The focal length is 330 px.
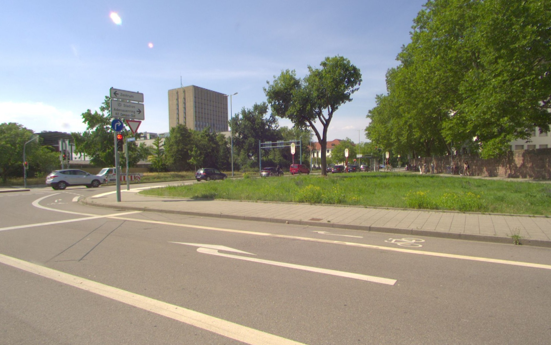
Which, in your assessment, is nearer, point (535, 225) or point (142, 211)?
point (535, 225)

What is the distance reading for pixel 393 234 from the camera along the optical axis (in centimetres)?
801

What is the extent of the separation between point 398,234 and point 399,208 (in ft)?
10.5

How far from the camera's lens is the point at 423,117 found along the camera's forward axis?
3626cm

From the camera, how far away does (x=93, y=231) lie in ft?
27.7

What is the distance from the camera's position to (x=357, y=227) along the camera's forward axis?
28.2 ft

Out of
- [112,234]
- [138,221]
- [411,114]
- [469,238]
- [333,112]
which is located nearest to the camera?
[469,238]

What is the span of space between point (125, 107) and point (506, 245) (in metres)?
15.5

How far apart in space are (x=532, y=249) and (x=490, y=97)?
21.4 meters

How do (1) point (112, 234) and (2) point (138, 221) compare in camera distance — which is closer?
(1) point (112, 234)

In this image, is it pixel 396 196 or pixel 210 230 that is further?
pixel 396 196

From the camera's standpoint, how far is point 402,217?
9.55 m

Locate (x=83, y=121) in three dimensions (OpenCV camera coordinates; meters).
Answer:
(-32.54, -8.27, 54.46)

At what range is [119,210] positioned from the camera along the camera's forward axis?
13140 millimetres

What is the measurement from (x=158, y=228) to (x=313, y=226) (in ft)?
14.2

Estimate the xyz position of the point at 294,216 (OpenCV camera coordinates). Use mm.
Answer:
(581, 1317, 10093)

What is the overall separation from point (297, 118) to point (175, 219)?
62.9 feet

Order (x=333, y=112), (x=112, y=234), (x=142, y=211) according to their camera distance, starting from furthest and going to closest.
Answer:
(x=333, y=112) → (x=142, y=211) → (x=112, y=234)

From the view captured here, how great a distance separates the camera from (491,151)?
2897 cm

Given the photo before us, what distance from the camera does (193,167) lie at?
2964 inches

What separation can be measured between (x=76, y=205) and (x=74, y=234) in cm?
829

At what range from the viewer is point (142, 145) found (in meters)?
61.9

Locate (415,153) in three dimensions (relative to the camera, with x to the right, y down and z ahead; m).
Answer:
(28.37, -3.69, 66.89)
